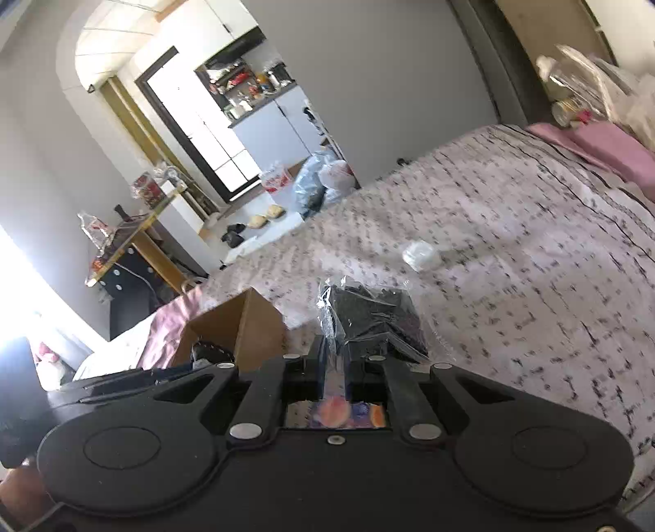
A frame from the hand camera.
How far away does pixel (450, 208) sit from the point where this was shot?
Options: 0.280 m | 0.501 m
0.501 m
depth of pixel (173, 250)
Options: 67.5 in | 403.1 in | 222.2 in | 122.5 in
67.5 in
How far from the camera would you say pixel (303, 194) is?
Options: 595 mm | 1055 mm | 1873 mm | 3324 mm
1873 mm
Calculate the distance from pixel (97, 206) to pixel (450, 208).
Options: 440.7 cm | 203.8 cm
203.8 cm
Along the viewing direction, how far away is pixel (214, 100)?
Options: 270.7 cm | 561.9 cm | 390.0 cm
270.7 cm
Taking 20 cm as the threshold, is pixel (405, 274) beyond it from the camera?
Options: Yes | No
Yes
